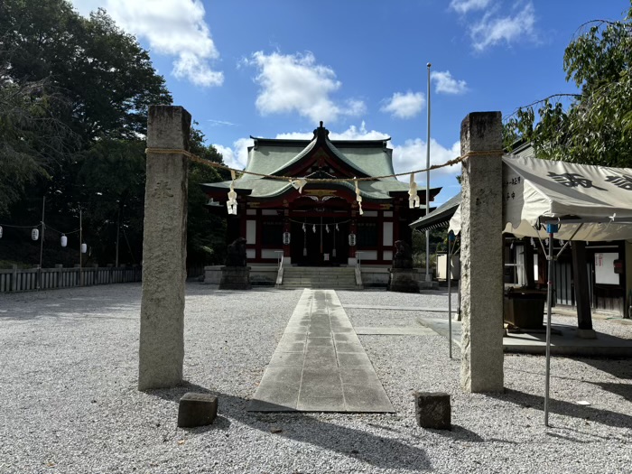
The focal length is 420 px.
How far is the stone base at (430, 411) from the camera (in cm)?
328.1
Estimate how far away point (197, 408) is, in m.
3.262
